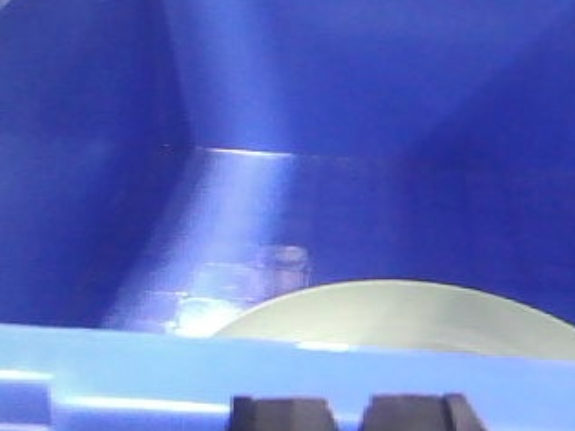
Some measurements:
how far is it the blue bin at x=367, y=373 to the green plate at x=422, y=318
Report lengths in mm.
approximately 240 mm
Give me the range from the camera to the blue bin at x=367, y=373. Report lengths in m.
approximately 0.175 m
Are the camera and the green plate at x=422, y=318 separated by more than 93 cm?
no
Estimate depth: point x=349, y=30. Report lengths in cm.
approximately 56.8 cm
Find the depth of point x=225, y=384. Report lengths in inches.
approximately 6.8 in
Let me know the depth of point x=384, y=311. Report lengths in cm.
approximately 41.3 cm
